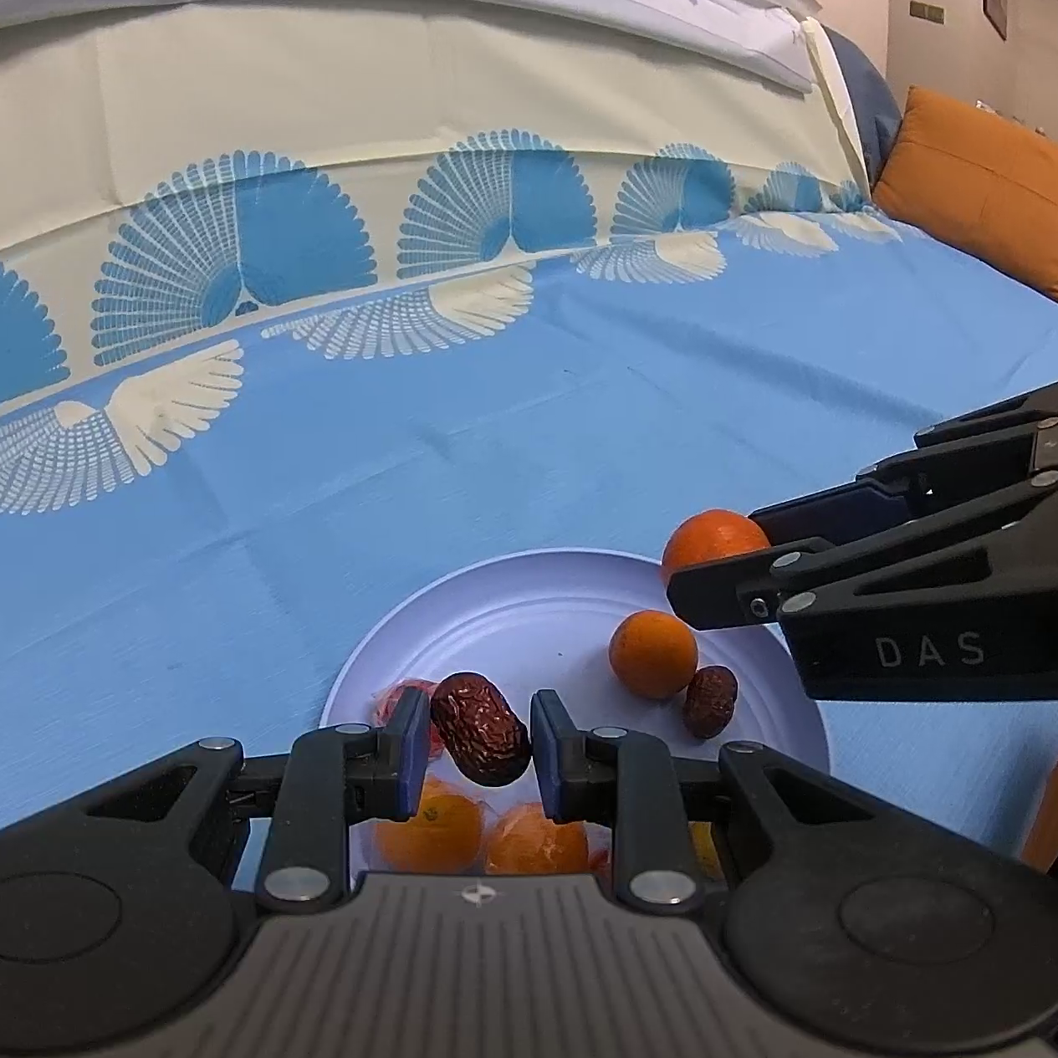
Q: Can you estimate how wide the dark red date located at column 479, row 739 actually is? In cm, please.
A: 2.0 cm.
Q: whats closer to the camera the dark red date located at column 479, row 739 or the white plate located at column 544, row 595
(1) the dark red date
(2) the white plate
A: 1
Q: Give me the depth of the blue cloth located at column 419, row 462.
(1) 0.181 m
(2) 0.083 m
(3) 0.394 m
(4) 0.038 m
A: 3
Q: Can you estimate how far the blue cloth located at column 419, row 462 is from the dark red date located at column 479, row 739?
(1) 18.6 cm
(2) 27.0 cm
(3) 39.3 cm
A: 2
